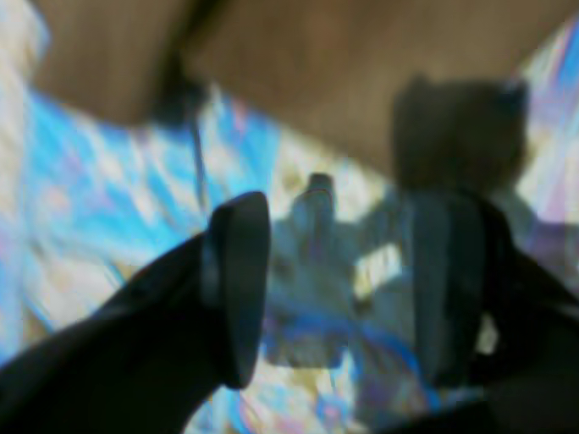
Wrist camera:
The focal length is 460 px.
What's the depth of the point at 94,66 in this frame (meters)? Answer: Its depth is about 0.160 m.
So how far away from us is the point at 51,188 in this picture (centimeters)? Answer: 18.7 cm, roughly.
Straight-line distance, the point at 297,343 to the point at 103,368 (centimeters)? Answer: approx 12.4 cm
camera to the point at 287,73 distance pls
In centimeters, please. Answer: 15.1 cm or so.
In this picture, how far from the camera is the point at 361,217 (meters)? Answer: About 0.163 m.
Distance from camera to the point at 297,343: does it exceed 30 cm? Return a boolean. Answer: false
